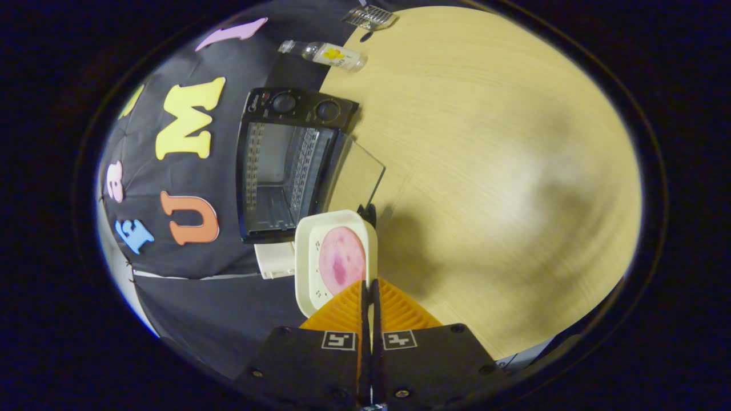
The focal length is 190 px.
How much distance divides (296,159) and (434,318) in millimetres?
459

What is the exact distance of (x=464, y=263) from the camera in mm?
165

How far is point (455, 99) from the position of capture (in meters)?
0.152

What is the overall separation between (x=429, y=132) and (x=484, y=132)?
70 mm

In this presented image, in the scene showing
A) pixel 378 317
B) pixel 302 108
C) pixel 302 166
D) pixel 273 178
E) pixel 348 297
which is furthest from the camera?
pixel 273 178

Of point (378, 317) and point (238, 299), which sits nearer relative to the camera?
point (378, 317)

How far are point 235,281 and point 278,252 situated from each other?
307 mm

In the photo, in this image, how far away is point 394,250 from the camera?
0.813 feet

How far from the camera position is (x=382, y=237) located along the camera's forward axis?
26.9 cm

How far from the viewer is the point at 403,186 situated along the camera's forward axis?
23.4cm

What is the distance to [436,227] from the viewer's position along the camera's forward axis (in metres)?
0.197

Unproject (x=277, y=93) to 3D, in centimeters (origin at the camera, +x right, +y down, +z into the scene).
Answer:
(-12.6, -19.0, 18.6)

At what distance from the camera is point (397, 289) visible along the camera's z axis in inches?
4.70

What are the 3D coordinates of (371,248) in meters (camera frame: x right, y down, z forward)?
(0.004, 0.034, 0.141)

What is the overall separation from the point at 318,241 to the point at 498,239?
0.662ft

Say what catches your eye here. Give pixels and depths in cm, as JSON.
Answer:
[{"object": "open oven", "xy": [285, 160], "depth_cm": 48.5}, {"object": "white tray", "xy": [308, 251], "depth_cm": 23.7}]

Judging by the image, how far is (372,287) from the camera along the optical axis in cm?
12.5

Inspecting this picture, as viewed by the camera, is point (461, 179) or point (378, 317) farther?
point (461, 179)
